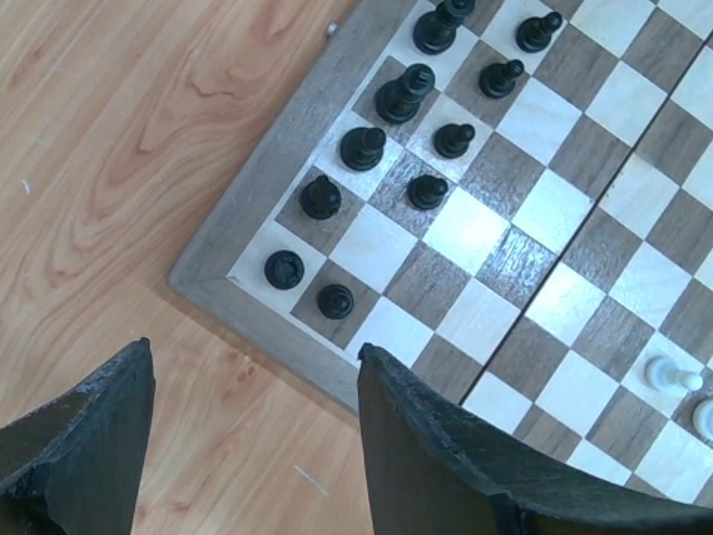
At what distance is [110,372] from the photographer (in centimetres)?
11.5

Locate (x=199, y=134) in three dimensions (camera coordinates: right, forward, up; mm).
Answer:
(-76, 306, 64)

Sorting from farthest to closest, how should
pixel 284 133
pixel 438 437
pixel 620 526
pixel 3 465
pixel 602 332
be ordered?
pixel 602 332, pixel 284 133, pixel 438 437, pixel 3 465, pixel 620 526

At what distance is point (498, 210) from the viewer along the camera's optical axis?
0.31 metres

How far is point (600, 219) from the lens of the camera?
12.48 inches

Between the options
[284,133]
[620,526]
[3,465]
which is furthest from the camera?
[284,133]

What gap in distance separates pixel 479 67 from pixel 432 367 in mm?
139

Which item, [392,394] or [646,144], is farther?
[646,144]

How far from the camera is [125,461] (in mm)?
111

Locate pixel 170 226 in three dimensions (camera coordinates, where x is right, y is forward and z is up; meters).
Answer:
(-0.090, 0.303, 0.020)

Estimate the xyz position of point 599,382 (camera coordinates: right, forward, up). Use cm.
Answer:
(11.1, 31.7, -5.4)

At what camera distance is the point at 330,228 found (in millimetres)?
293

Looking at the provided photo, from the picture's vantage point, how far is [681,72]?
0.33 m

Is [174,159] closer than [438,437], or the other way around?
[438,437]

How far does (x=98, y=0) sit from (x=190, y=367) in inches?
7.20

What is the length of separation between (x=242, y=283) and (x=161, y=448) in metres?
0.09

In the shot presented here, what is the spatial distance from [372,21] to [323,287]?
0.12 meters

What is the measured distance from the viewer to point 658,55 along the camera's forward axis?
323mm

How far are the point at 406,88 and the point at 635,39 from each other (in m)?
0.13

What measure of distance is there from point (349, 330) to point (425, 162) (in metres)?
0.08

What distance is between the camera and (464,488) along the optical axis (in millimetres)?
77

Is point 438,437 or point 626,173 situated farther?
point 626,173

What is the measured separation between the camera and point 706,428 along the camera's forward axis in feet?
1.05
